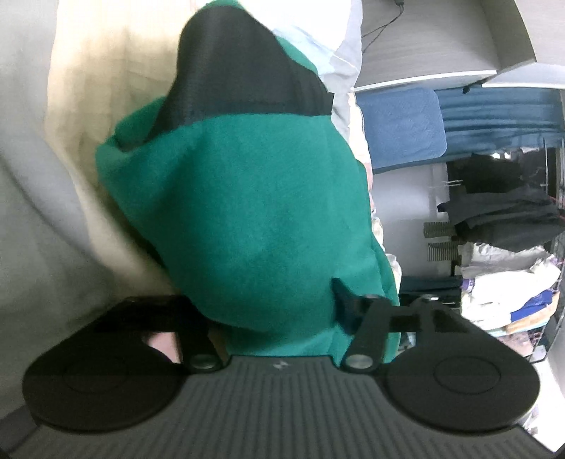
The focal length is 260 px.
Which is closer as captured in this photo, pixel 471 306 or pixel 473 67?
pixel 473 67

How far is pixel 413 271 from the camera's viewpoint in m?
2.28

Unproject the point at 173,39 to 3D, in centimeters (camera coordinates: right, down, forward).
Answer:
(-7.6, -12.7, 13.7)

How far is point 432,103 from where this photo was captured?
41.14 inches

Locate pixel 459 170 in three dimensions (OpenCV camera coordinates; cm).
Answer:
(132.9, -39.4, 161.1)

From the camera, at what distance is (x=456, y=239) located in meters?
1.66

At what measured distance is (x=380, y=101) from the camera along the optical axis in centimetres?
112.8

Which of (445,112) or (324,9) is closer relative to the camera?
(324,9)

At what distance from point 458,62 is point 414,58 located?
9.21 inches

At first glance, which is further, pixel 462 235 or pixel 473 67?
pixel 462 235

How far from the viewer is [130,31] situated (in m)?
0.10

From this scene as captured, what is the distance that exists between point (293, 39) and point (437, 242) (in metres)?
1.97

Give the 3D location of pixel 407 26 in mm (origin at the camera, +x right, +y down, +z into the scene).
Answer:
(608, -958, 894)

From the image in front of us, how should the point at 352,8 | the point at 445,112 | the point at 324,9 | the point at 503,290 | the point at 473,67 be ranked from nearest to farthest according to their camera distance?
the point at 324,9 < the point at 352,8 < the point at 473,67 < the point at 503,290 < the point at 445,112

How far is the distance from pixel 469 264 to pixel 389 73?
4.046ft

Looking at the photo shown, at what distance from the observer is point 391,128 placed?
1.16 metres

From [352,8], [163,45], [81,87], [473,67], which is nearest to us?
[81,87]

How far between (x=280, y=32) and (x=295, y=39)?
0.03m

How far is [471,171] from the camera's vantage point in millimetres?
1463

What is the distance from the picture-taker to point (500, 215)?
1009 mm

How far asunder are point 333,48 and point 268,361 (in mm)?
446

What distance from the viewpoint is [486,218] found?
3.444ft

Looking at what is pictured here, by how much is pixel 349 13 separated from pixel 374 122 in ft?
3.00
